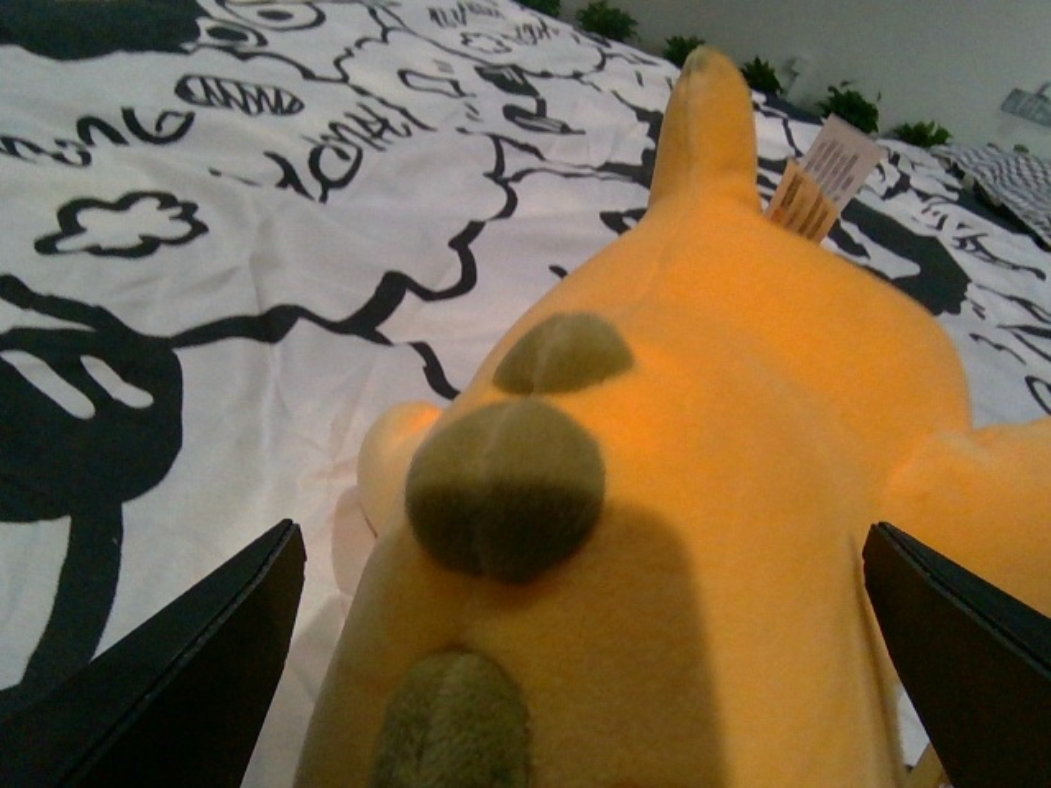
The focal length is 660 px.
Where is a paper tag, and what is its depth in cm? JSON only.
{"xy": [821, 173], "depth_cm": 19.5}
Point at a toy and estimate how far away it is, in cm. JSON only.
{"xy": [708, 426], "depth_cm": 8.8}
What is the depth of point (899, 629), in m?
0.094
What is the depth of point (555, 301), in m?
0.158
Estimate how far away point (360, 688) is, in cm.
7.6
